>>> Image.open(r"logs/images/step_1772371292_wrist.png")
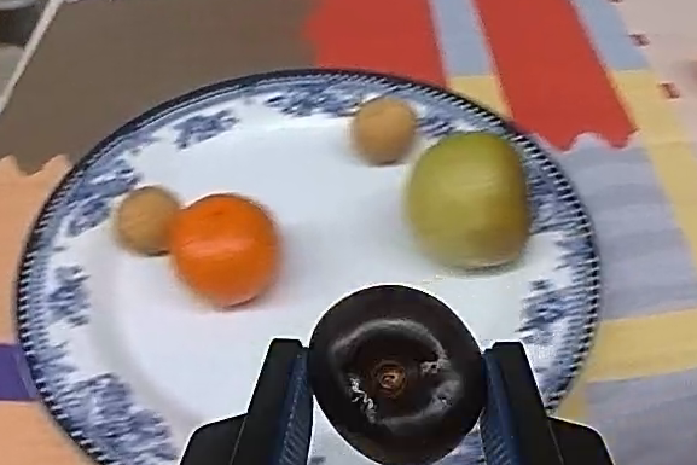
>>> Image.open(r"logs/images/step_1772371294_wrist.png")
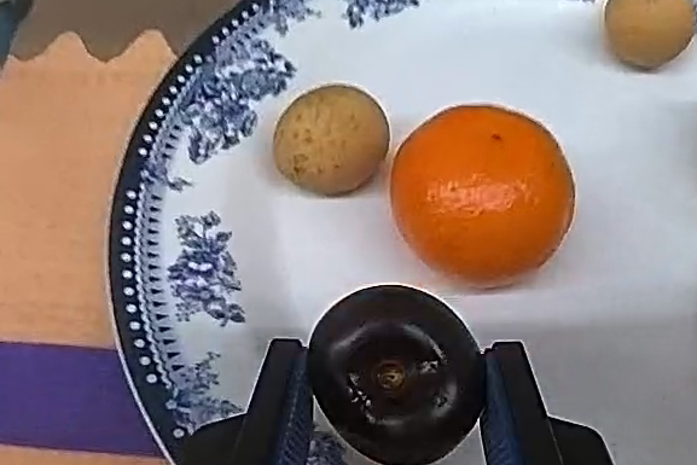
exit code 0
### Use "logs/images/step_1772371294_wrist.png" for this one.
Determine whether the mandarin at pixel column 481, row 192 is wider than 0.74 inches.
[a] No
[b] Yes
[b]

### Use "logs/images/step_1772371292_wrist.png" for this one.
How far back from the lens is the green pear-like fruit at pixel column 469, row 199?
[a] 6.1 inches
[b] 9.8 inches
[b]

